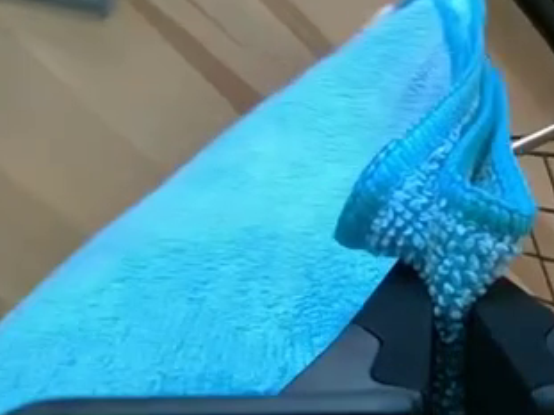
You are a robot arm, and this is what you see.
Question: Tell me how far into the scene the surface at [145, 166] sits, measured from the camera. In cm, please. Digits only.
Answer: 28.7

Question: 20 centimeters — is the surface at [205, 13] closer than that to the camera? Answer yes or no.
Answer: No.

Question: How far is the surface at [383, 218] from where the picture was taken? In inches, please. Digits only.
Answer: 3.6

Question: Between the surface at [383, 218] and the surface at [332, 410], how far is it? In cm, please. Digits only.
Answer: 5.7

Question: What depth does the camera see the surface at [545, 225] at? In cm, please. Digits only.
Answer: 31.4

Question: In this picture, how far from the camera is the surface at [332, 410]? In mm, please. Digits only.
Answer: 36

